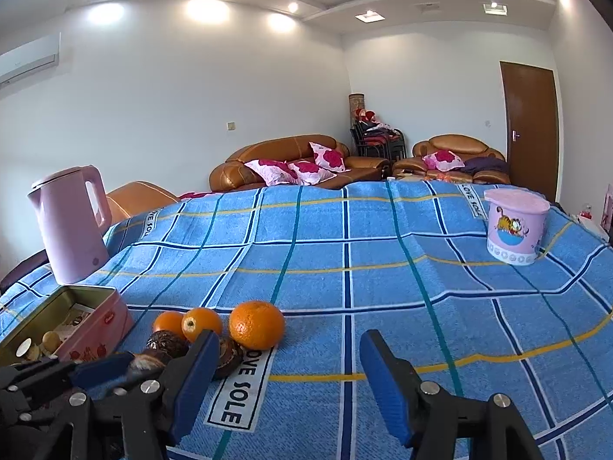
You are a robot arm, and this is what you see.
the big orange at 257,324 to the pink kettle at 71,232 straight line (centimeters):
43.1
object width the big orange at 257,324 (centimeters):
4.6
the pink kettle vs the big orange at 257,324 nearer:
big orange
